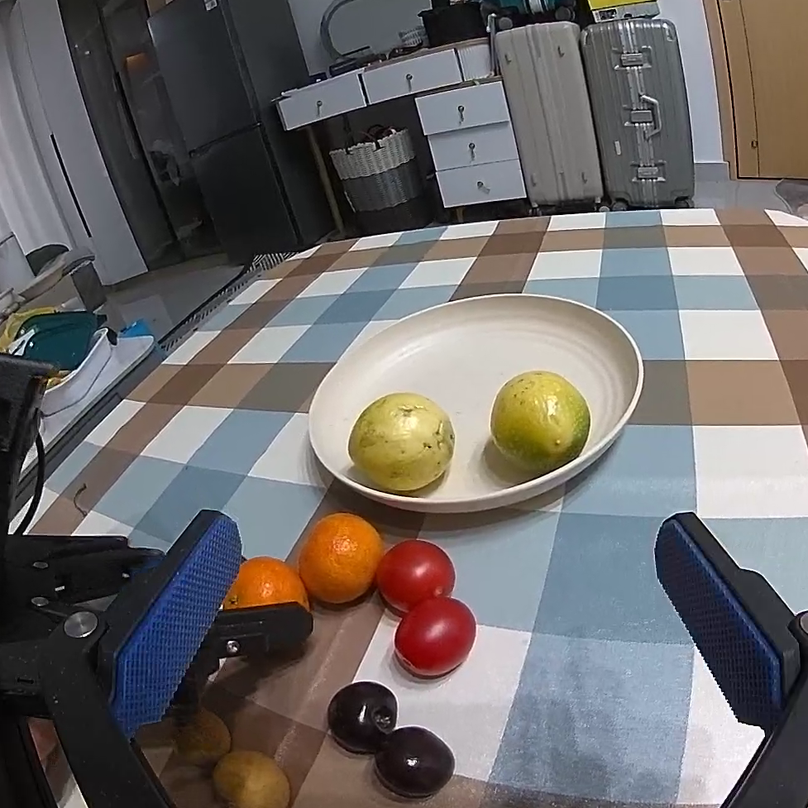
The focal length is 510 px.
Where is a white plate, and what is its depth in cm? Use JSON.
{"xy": [454, 354], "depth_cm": 35.9}
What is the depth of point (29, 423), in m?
0.138
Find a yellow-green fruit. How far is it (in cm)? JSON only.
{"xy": [404, 440], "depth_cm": 23.4}
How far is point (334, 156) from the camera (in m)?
2.005
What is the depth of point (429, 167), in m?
2.051
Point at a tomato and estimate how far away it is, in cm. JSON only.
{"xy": [435, 634], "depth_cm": 16.7}
